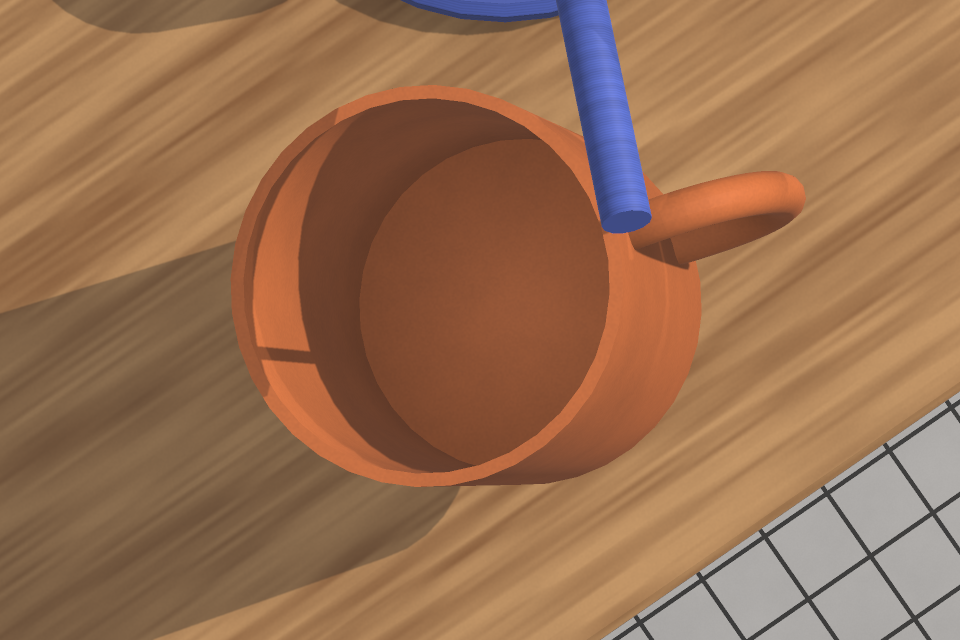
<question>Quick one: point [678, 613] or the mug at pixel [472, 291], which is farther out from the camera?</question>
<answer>point [678, 613]</answer>
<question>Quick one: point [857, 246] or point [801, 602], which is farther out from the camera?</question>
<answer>point [801, 602]</answer>
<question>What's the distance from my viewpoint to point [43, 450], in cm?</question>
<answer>approximately 103.5 cm</answer>
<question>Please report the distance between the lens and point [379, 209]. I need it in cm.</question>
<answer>approximately 97.7 cm</answer>
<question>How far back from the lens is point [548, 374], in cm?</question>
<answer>approximately 97.6 cm</answer>
